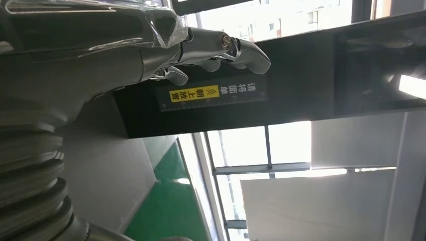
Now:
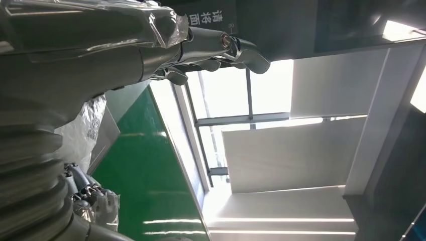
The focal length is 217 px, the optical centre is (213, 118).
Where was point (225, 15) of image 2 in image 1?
[258, 87]
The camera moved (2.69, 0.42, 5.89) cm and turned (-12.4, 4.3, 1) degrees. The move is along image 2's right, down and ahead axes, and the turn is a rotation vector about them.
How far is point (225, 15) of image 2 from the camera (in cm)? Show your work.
Same point in image 1: (258, 87)
Lens distortion: small
Without the rotation = (258, 87) rotated by (12.4, -4.3, -1) degrees = (242, 37)
Parallax in y = 37 - 15 = 22 px
Pixels from centre = 37 - 118 = -81 px
Depth = (focal length * move down - pixels from centre * move ahead) / parallax = (217 * 0.42 - (-81) * 5.89) / 22 = (91.14 - (-477.09)) / 22 = 568.23 / 22 = 25.8 cm
